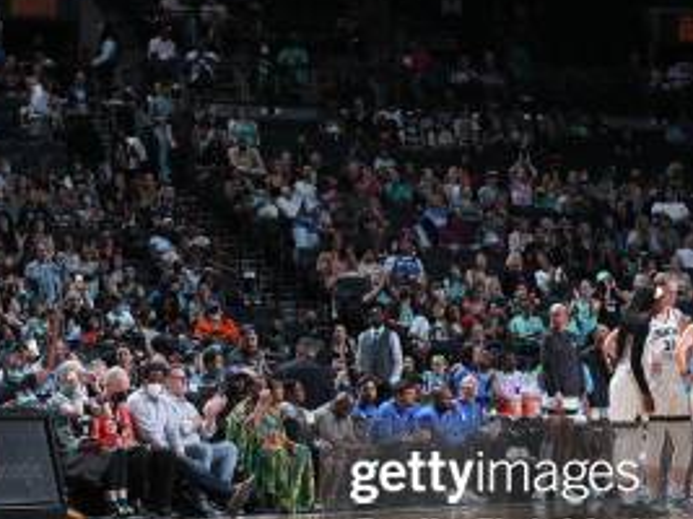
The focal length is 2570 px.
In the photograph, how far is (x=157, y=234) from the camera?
32.4 metres

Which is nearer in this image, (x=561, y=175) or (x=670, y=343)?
(x=670, y=343)

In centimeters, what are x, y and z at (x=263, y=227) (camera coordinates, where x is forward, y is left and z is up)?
(3424, 111, 43)

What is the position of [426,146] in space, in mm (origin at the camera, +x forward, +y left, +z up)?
(38622, -1198, 1686)

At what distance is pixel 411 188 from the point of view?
36676 millimetres

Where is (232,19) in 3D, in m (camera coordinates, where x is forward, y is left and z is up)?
(40.67, 1.80, 3.79)

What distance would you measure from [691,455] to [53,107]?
60.6ft

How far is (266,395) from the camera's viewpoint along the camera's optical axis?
24401mm

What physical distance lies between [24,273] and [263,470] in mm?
6228

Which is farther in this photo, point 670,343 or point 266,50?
point 266,50

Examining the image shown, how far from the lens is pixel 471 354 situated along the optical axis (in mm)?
30348

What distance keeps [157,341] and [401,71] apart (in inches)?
598

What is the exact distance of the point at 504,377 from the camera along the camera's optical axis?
2773 centimetres

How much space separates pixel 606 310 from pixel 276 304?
4261 mm

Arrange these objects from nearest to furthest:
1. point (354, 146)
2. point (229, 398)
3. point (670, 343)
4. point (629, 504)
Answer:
point (629, 504), point (670, 343), point (229, 398), point (354, 146)

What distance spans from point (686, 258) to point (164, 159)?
24.6 ft

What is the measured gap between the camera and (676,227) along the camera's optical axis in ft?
124

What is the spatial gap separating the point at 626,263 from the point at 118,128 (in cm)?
732

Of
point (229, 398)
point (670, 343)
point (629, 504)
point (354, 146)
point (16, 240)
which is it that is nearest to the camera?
point (629, 504)

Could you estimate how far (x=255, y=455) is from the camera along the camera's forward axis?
24.0 m

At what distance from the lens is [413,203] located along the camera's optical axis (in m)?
36.4

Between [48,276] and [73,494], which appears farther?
[48,276]

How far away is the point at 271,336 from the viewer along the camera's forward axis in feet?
105
